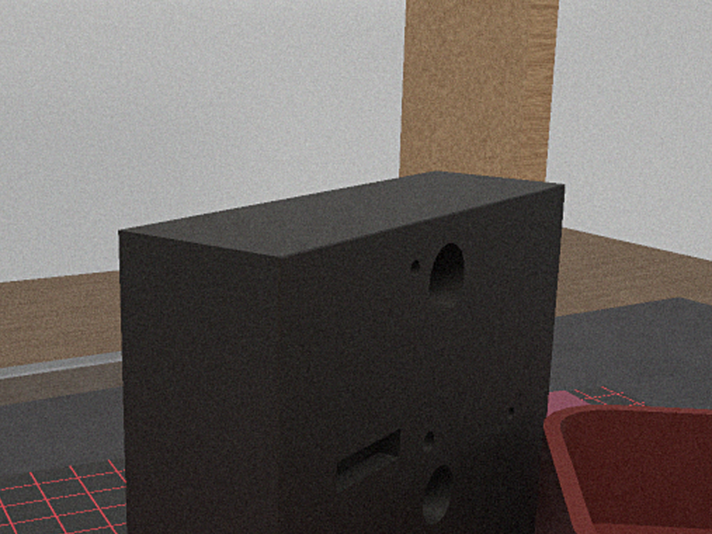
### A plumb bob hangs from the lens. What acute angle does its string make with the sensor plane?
12°.

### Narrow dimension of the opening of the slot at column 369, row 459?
11 mm.

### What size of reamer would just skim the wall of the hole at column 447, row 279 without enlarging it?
27 mm.

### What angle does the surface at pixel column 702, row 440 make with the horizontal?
90°.

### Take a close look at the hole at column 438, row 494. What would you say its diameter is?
24 mm.

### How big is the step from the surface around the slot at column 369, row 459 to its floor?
9 mm.

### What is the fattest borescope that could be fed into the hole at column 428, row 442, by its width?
9 mm.

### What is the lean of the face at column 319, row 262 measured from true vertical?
0°.

